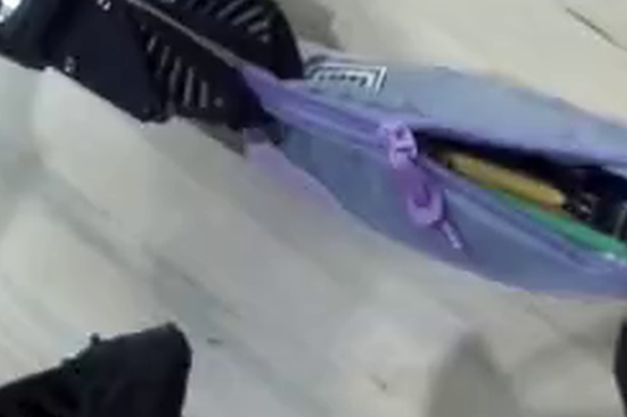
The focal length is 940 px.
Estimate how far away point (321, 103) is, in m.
0.393
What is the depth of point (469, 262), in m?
0.411
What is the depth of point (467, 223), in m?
0.390
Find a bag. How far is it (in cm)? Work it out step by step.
Position in the image: (507, 182)
Endpoints: (431, 253), (489, 81)
Size in pixels = √((489 - 431)² + (253 - 81)²) = 182 px
Physical size ≈ 8.0 cm
Depth = focal length · physical size / size in pixels = 940 · 8.0 / 182 = 41.3 cm
